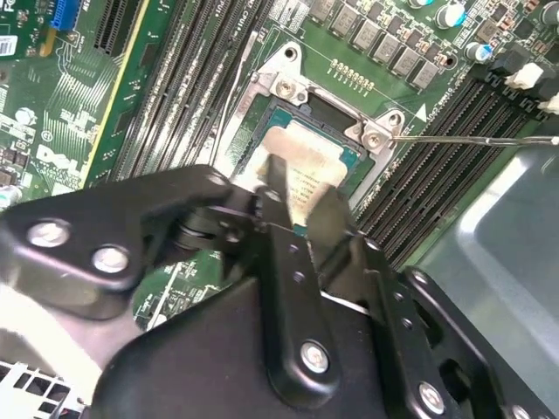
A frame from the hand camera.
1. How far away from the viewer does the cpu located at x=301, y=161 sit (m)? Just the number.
0.163
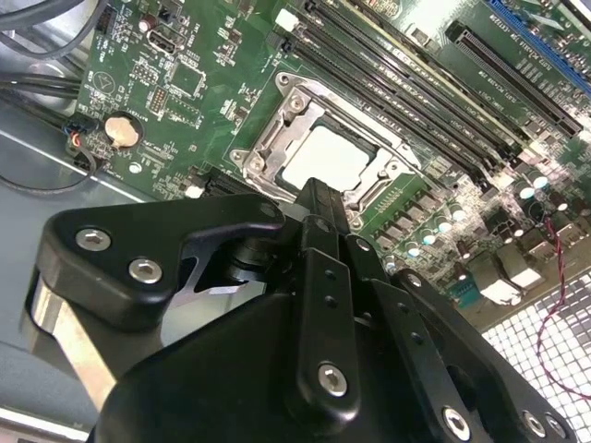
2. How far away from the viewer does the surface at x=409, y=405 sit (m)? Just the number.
0.068
